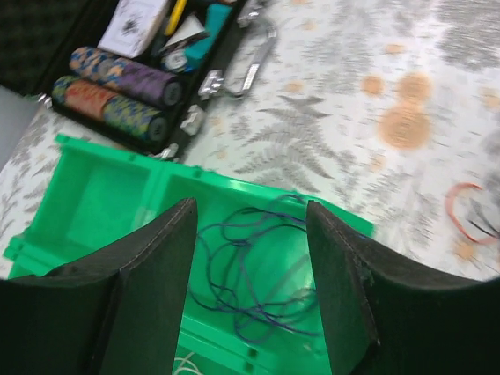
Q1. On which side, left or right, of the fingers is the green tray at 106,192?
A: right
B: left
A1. B: left

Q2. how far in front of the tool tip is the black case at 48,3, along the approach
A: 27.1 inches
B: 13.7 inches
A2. B: 13.7 inches

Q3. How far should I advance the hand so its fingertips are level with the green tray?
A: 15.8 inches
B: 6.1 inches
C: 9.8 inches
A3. B: 6.1 inches

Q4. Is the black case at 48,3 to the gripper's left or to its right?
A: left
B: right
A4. A: left

